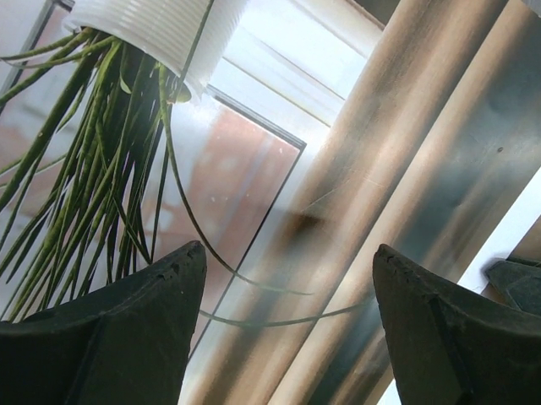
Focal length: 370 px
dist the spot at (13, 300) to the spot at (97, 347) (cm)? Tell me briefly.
roughly 8.7 centimetres
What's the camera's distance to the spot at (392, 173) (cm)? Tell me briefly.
About 17.0 centimetres from the camera.
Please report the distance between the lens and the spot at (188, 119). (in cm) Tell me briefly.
Roughly 13.7 centimetres from the viewpoint.
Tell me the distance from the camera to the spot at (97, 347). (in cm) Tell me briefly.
7.0 centimetres or so.
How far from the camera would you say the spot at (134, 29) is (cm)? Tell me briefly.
I'd say 12.5 centimetres.
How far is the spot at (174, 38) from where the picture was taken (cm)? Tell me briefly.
Somewhere near 12.9 centimetres.
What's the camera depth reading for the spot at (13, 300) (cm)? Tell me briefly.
Around 13.3 centimetres.
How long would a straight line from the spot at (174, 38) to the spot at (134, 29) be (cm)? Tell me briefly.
1.3 centimetres
